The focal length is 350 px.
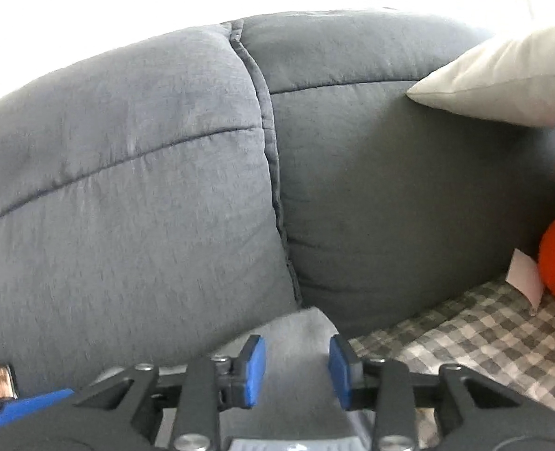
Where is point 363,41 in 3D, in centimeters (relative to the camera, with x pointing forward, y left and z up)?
(40.4, -10.9, 24.5)

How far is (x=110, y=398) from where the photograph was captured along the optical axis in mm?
76

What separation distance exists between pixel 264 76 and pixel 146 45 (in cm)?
15.7

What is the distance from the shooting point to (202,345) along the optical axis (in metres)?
0.289

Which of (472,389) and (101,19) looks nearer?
(472,389)

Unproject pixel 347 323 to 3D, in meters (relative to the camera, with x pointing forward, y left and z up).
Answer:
(0.371, -0.078, -0.108)

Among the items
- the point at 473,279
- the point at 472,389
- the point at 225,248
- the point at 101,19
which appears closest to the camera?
the point at 472,389

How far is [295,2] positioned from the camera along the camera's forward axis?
20.63 inches

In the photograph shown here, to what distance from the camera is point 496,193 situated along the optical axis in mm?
365

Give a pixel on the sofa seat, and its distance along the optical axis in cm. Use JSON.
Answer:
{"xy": [502, 347], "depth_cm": 27.8}

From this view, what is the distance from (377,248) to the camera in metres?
0.361

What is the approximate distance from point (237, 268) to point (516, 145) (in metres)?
0.386

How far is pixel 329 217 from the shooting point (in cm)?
36.6

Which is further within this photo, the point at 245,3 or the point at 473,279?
the point at 245,3

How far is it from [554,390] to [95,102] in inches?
21.06

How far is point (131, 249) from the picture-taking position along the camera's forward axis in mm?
292

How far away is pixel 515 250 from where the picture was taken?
360 millimetres

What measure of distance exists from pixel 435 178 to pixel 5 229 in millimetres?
478
